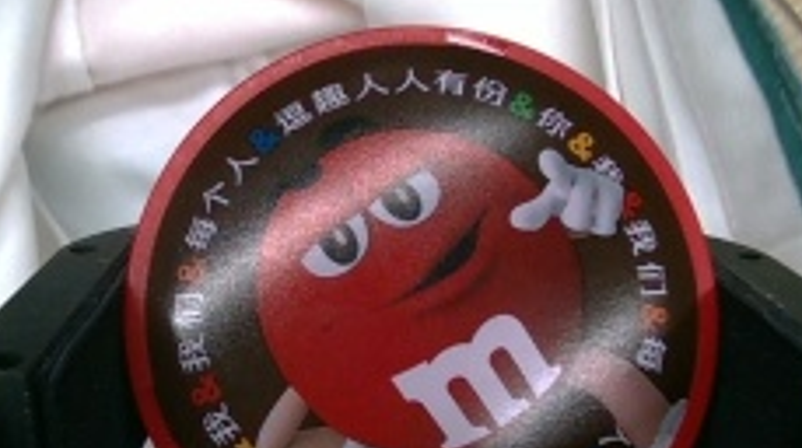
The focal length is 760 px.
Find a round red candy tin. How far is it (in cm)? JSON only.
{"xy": [422, 320], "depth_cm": 8.2}
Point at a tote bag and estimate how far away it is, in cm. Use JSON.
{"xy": [54, 1], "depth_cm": 22.6}
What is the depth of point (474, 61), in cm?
8.4
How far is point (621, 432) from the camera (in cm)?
8.2
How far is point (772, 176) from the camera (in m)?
0.159
